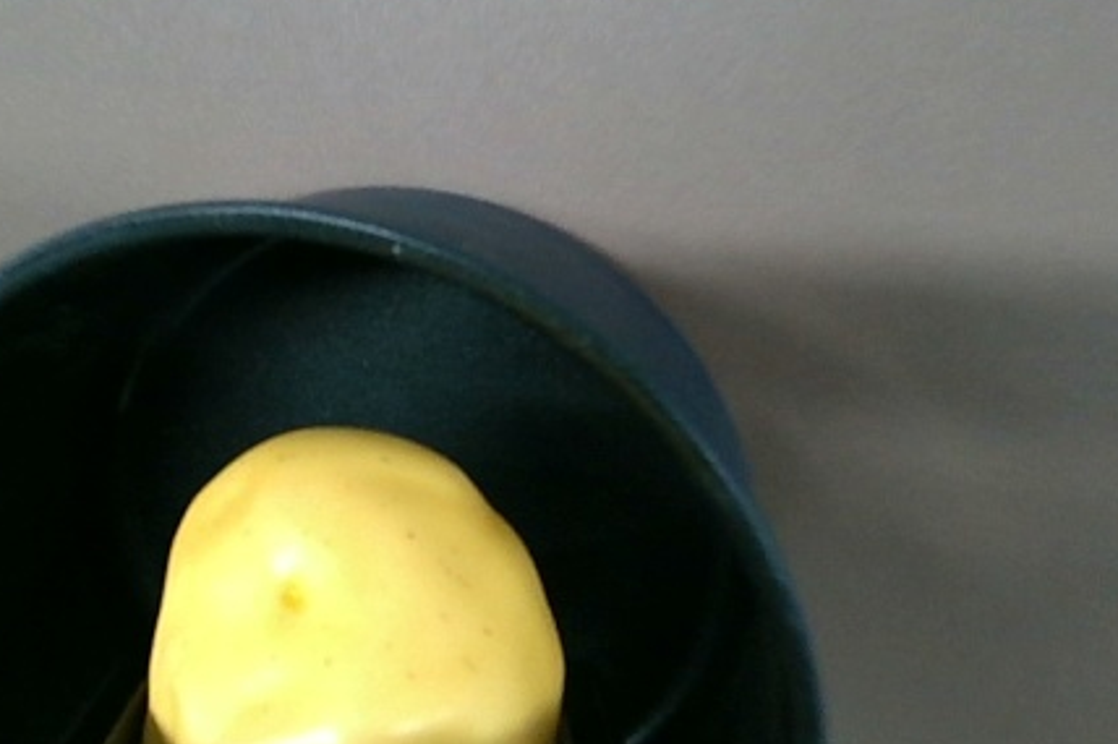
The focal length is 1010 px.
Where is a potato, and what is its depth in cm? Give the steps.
Pixel: (348, 690)
Endpoints: (146, 687), (560, 719)
Apparent size = √((560 − 146)² + (719 − 687)²) = 415 px
Actual size ≈ 5.8 cm
Distance = focal length × actual size / apparent size = 1010 × 5.8 / 415 = 14.1 cm
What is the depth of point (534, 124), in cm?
21.4
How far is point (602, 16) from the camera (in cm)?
20.6
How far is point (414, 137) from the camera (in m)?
0.221
